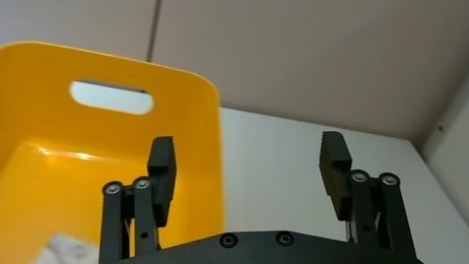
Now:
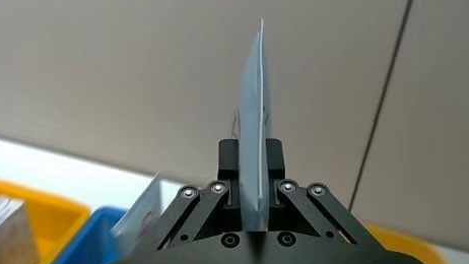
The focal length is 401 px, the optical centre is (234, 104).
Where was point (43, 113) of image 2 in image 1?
out of view
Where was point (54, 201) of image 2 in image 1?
out of view
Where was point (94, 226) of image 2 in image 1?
out of view
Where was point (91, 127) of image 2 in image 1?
out of view
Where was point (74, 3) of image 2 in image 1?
out of view
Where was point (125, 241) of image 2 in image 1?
out of view
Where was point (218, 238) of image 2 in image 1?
on the gripper
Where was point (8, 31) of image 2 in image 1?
out of view
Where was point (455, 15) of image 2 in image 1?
out of view
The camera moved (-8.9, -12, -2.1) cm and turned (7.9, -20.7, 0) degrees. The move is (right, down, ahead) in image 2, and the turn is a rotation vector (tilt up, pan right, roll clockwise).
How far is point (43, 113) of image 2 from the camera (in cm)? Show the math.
In image 1: out of view, so can't triangulate
Depth by eye ≈ 61.8 cm
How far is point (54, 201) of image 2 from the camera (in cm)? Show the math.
In image 1: out of view, so can't triangulate
Depth by eye ≈ 46.0 cm
